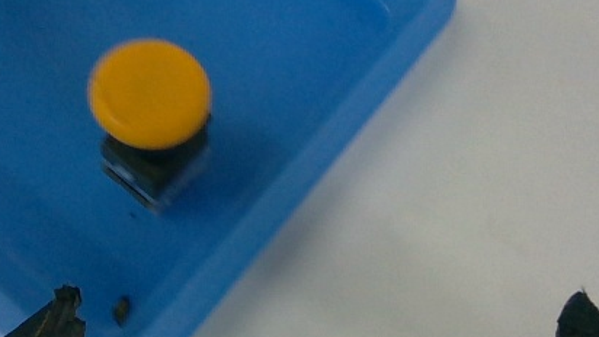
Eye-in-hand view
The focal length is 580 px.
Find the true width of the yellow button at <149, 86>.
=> approx. 38 mm
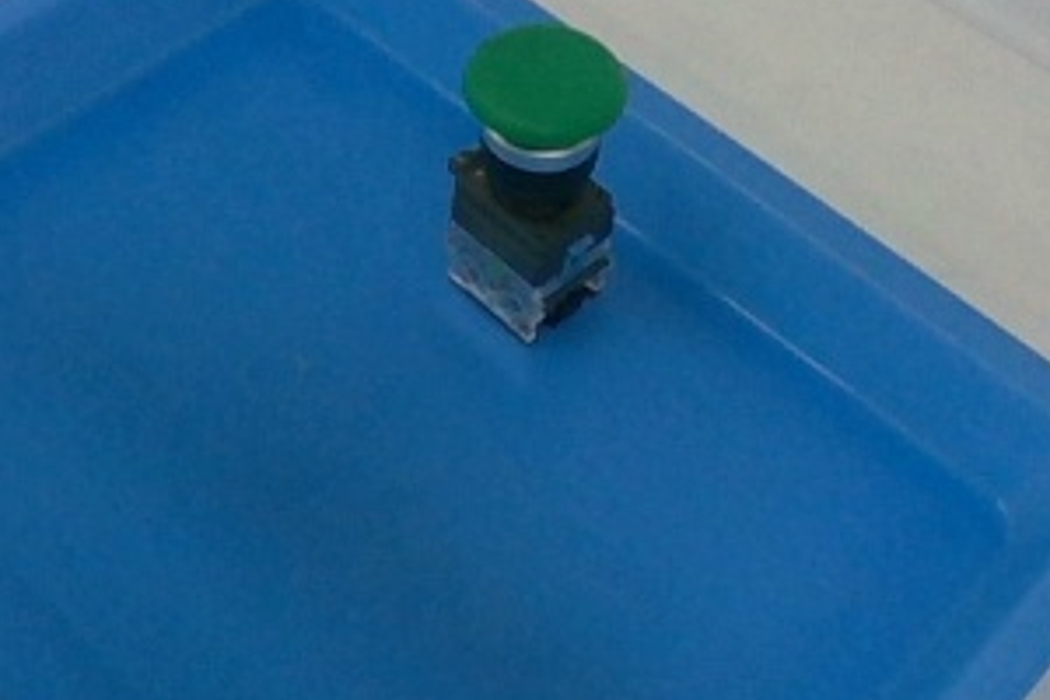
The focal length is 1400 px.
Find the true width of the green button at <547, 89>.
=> approx. 37 mm
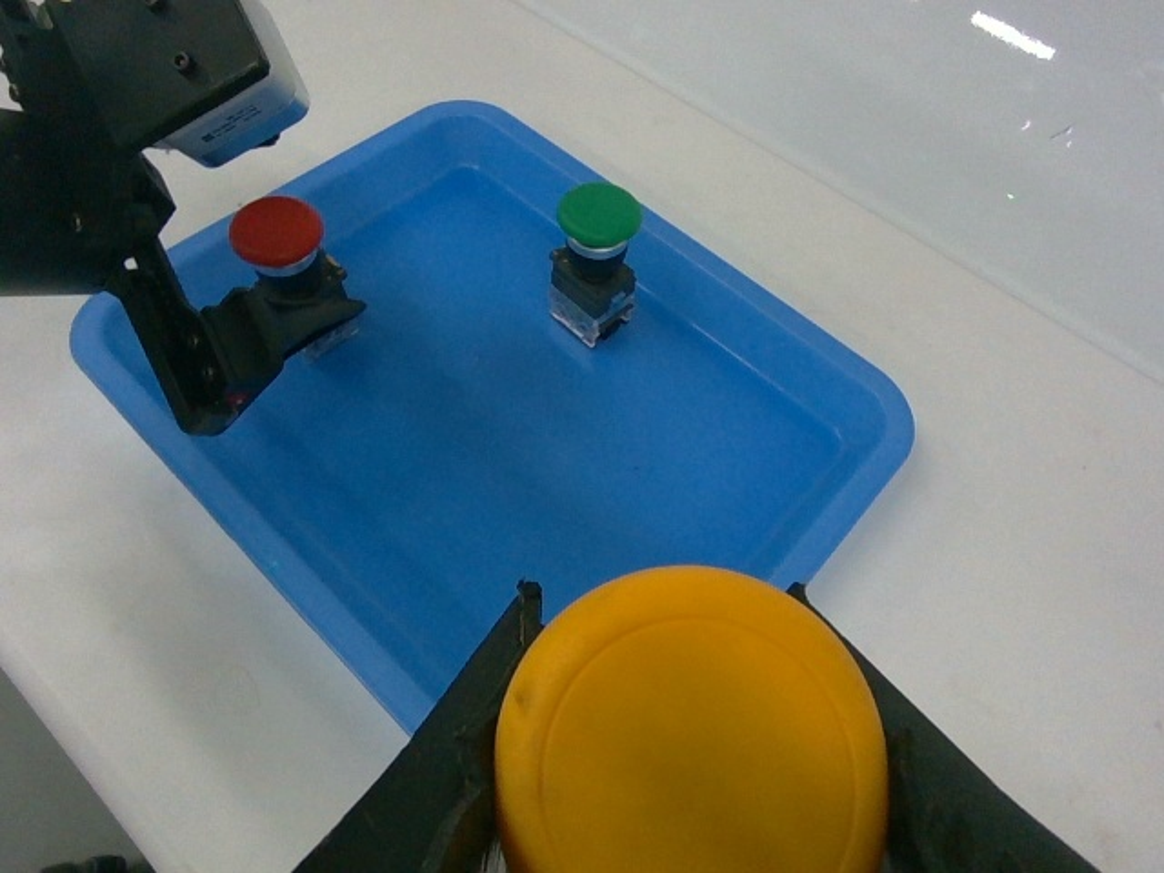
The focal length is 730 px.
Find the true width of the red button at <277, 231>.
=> approx. 37 mm
